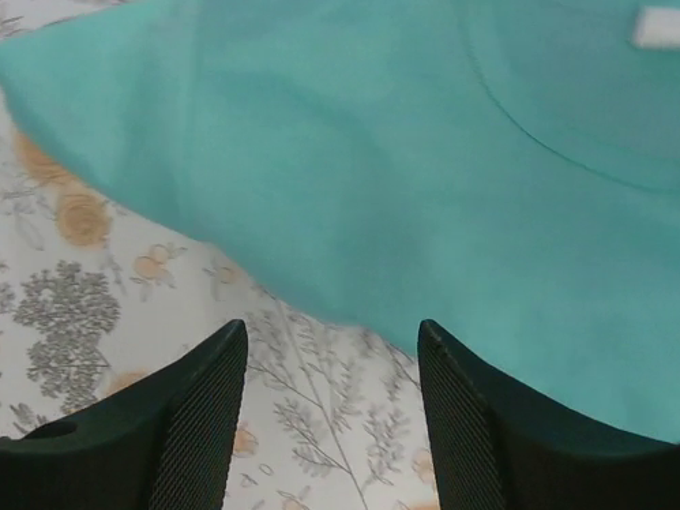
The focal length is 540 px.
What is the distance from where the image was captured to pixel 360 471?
28.3 cm

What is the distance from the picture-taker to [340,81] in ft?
0.786

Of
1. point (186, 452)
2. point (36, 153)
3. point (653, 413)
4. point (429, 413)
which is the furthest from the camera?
point (36, 153)

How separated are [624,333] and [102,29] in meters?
0.267

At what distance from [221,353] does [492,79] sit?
19.8 centimetres

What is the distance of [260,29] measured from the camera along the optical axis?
236 mm

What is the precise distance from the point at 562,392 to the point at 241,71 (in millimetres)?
199

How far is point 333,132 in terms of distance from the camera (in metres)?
0.237

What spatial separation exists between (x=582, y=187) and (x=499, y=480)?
0.644ft

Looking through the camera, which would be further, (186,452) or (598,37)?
(598,37)

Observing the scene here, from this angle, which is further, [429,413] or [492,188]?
[492,188]

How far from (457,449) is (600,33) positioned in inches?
8.82

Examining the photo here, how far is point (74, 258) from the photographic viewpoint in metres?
0.281

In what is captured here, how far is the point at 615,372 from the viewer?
0.757ft

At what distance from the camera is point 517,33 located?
0.250m

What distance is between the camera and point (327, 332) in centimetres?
27.5

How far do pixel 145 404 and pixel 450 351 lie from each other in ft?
0.207

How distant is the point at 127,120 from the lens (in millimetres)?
241

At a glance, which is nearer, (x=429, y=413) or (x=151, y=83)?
(x=429, y=413)

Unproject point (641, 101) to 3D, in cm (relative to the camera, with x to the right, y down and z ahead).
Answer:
(14.0, -7.1, 24.9)

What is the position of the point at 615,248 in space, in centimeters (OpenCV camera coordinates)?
(11.9, -0.3, 23.1)

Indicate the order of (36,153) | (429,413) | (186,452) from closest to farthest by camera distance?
(186,452) → (429,413) → (36,153)

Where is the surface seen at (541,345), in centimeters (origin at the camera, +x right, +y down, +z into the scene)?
(8.8, 3.9, 23.2)
